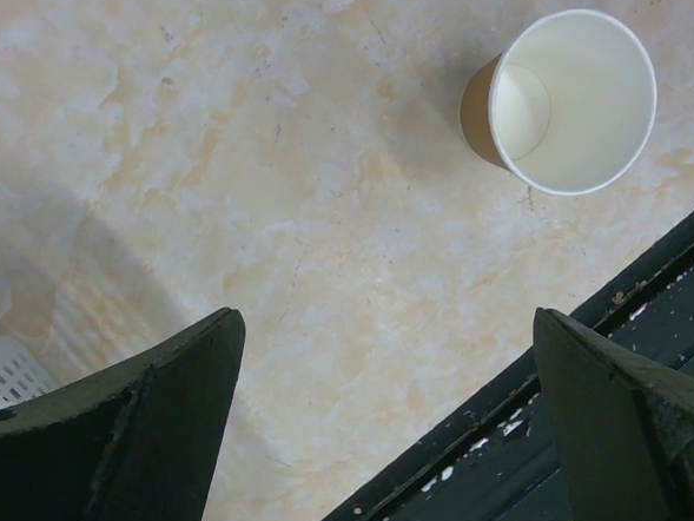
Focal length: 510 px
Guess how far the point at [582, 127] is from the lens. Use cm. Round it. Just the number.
29
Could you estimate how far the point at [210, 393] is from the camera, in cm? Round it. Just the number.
13
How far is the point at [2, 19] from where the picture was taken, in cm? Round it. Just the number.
29
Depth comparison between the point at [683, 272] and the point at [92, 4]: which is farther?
point at [683, 272]
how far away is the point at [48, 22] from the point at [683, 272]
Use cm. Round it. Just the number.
45
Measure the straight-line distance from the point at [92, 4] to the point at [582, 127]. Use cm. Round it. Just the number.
29
